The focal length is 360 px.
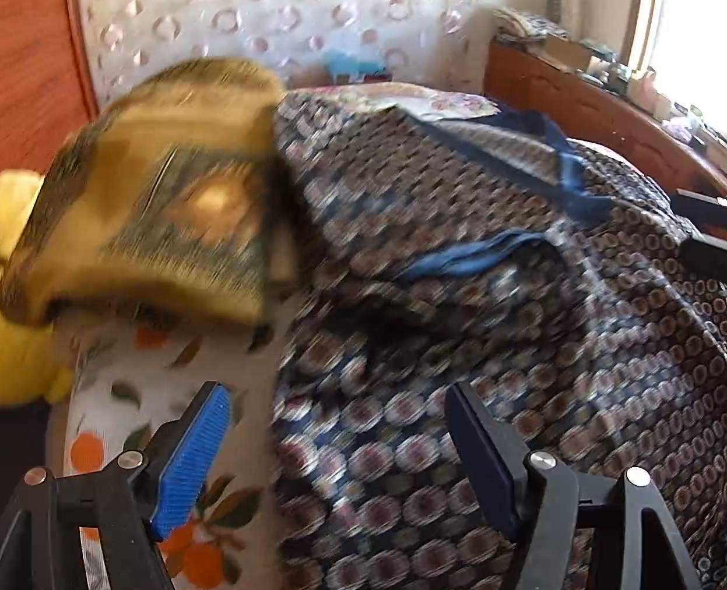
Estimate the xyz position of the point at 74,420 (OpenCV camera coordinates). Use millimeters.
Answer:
(-140, 62, 126)

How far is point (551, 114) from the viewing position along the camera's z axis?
4.777ft

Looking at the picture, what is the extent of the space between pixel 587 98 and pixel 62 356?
73.12 inches

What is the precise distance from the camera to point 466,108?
1.184 m

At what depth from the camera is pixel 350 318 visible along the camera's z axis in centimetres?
17.6

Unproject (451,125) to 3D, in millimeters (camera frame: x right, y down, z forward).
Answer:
(99, -186, 357)

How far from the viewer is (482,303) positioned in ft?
0.617

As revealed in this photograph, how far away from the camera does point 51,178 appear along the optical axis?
0.165 metres

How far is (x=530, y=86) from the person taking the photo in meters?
1.528

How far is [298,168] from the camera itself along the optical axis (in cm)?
21.8

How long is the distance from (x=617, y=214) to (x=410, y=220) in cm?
19.5

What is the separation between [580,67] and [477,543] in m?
1.917

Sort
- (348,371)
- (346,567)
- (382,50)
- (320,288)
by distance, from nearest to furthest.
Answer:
1. (346,567)
2. (348,371)
3. (320,288)
4. (382,50)

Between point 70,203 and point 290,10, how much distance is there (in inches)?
72.64

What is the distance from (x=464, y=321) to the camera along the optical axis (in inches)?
7.10

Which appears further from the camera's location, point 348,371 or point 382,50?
point 382,50

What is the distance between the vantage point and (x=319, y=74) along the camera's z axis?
1.667 metres

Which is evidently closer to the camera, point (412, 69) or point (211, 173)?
point (211, 173)

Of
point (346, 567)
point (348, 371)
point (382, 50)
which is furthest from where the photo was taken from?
point (382, 50)

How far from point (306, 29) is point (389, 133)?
1.712 m

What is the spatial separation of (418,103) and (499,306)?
1.176 m

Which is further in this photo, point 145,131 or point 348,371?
point 145,131

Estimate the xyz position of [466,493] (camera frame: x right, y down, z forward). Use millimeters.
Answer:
(43, 80, 126)
